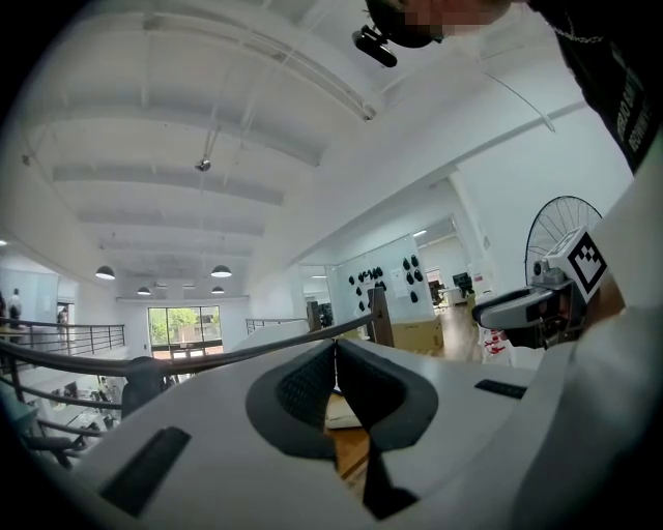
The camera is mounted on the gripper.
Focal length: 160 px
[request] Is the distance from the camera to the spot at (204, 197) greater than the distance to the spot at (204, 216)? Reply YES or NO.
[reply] NO
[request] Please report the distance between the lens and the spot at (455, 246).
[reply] 5.17 m
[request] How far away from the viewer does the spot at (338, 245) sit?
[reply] 4.74 m
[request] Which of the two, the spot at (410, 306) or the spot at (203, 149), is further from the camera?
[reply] the spot at (410, 306)
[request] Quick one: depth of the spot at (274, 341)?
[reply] 2.09 m
